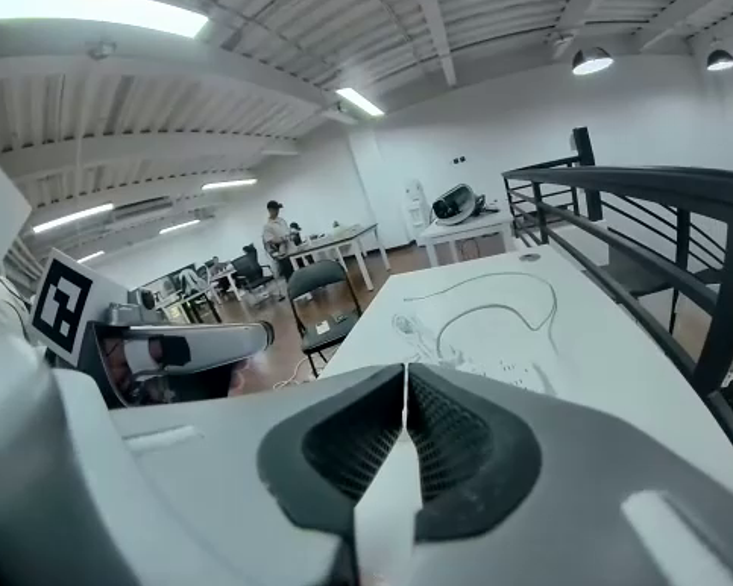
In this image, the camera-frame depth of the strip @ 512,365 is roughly 314 mm.
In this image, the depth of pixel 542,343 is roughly 316 mm.
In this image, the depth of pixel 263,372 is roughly 2280 mm.
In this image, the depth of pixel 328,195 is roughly 4334 mm.
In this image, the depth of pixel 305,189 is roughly 4445 mm.
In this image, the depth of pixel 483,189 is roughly 3213 mm.
